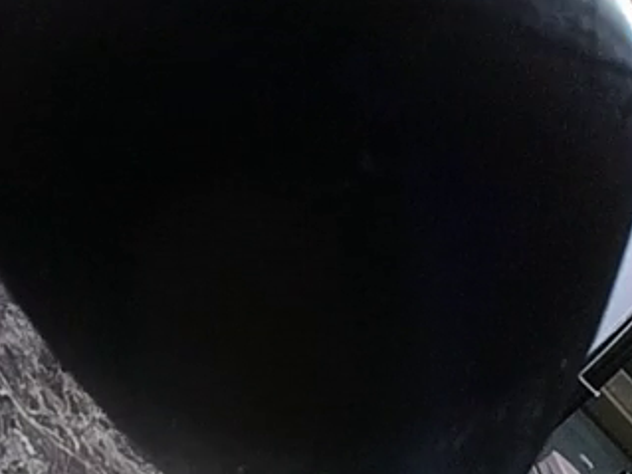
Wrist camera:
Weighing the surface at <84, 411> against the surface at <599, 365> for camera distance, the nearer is the surface at <84, 411>.
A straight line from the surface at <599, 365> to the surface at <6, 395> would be 71.3 centimetres long.
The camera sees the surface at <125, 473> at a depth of 32.3 centimetres.
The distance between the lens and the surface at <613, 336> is 79.4 centimetres.
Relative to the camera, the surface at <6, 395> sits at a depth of 30.2 centimetres.
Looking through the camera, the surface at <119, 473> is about 32.0 centimetres away.
